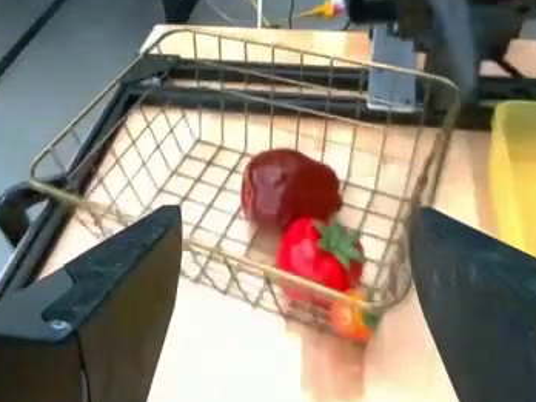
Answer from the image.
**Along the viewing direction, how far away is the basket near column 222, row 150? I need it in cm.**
53.9 cm from the camera.

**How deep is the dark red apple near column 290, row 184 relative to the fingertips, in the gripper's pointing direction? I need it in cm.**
Roughly 27.8 cm.

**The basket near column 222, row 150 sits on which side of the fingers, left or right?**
My answer: left.

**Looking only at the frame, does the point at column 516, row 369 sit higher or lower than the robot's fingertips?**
In the frame, the point at column 516, row 369 appears lower than the robot's fingertips.

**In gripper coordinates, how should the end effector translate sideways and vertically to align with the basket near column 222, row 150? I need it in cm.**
Aligning the claw with the basket near column 222, row 150 in the tool frame takes 4.7 cm left and 13.9 cm down.

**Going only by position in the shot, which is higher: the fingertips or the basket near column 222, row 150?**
In the shot, the basket near column 222, row 150 appears higher than the fingertips.

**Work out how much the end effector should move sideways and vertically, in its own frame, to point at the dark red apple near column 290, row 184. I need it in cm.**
The gripper should go 1.7 cm right and 12.0 cm down.

